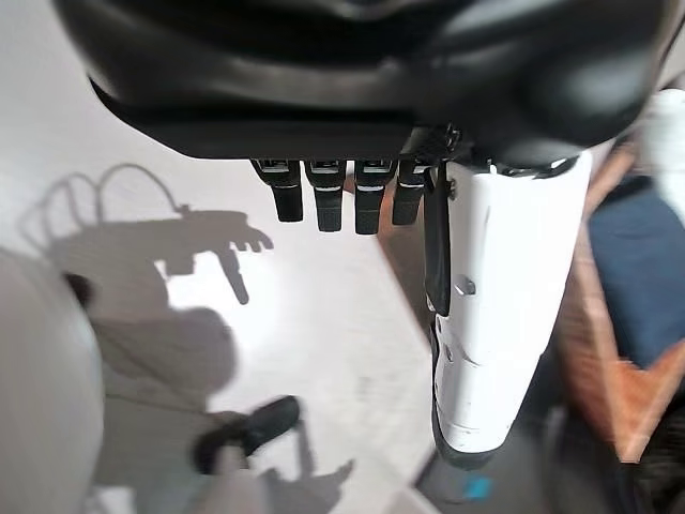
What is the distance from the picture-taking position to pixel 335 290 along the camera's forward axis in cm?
64.0

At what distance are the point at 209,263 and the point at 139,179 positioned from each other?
0.529 ft

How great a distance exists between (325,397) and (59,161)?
564 mm

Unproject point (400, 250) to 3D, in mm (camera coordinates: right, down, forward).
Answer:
(100, -4, 692)

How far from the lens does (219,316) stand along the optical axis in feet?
1.856

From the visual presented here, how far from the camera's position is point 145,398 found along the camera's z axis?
20.81 inches

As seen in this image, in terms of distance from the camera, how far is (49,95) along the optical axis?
0.481 meters

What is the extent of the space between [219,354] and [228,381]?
0.049 m

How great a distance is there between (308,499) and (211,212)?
557 mm

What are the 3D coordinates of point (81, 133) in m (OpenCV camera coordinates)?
(-0.386, -0.171, 0.495)

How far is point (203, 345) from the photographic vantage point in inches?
21.96

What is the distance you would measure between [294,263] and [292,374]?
0.198 meters

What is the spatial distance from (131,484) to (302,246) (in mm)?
456

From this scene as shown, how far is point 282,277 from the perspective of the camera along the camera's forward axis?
1.975 feet

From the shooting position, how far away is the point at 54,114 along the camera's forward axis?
48.2 cm

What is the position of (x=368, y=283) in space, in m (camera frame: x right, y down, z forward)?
(0.035, 0.060, 0.667)

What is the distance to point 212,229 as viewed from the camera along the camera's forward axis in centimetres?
55.9

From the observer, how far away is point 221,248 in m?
0.564
